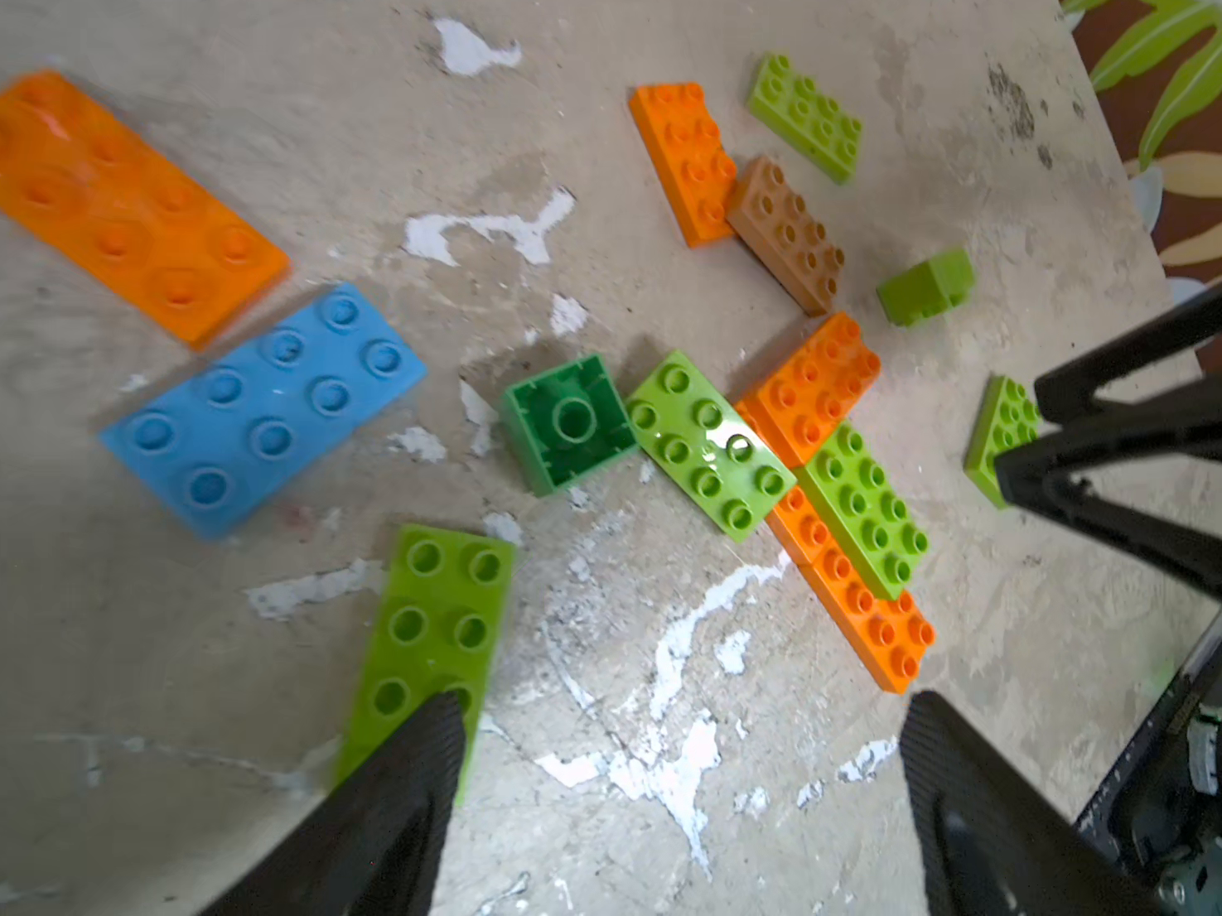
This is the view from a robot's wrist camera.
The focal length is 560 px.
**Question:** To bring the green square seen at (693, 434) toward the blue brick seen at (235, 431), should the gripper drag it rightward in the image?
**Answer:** no

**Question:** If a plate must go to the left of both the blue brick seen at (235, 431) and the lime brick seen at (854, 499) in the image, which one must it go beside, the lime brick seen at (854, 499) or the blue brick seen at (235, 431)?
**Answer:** the blue brick

